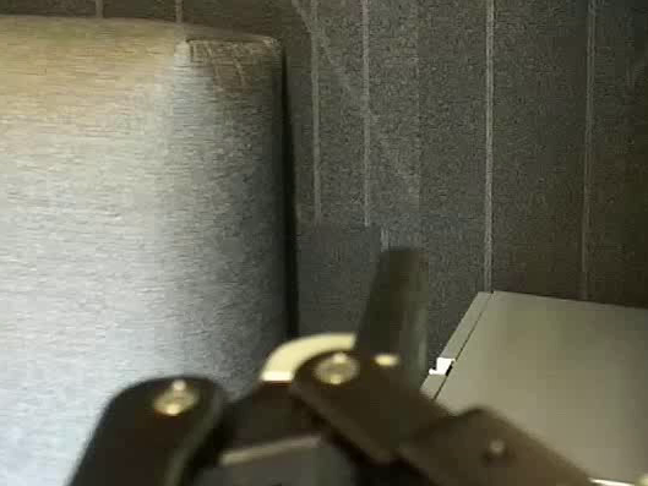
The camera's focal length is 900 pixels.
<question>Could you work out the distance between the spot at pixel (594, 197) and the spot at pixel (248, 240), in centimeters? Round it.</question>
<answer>48 cm</answer>
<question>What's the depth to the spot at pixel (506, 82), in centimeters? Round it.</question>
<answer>123 cm</answer>
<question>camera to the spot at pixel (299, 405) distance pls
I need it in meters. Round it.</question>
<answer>0.12 m</answer>
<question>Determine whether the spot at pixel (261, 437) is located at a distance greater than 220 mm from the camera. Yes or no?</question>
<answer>no</answer>
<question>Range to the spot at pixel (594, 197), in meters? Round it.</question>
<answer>1.23 m</answer>
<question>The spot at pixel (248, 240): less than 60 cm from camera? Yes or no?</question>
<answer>no</answer>
